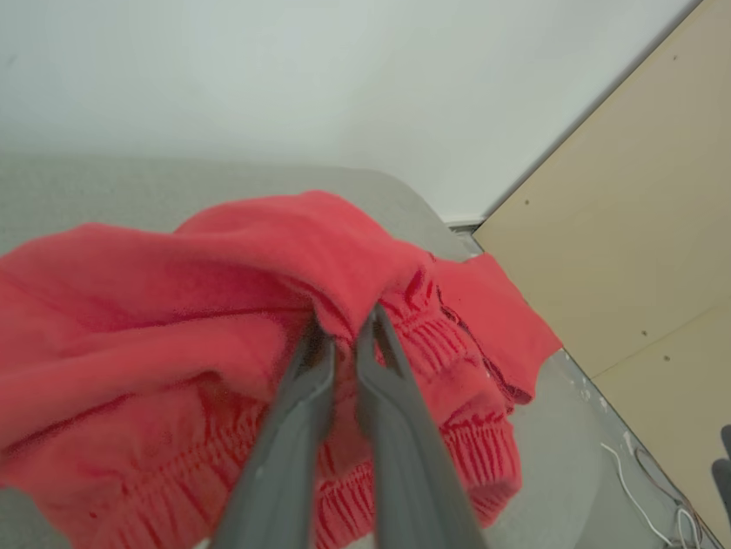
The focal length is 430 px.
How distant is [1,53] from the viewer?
361 mm

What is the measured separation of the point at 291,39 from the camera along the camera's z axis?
1.818 ft

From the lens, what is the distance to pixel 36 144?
17.02 inches

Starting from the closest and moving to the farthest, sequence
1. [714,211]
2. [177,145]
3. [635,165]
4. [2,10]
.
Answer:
[2,10] < [177,145] < [714,211] < [635,165]

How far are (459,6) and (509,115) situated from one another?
417mm

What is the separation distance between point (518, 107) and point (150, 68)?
0.866m

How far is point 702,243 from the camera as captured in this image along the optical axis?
0.924 meters

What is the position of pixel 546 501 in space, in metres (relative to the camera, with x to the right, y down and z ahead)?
(0.175, 0.220, 0.401)

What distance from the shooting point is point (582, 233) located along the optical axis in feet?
3.676

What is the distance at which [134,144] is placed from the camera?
51.0 centimetres

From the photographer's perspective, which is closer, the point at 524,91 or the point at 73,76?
the point at 73,76

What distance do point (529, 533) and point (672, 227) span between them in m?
0.865

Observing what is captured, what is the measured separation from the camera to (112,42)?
0.418m

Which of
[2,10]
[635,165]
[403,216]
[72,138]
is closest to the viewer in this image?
[2,10]

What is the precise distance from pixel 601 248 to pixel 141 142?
104.4 centimetres

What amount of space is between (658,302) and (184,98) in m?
1.052

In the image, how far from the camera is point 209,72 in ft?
1.679

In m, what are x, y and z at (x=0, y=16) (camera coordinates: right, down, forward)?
(-0.312, -0.222, 0.343)

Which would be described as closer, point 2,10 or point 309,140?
point 2,10

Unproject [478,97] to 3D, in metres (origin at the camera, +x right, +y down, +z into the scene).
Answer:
(0.235, -0.370, 0.920)

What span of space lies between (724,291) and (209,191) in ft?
3.398

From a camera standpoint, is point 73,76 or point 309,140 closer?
point 73,76

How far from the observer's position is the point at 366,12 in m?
0.600
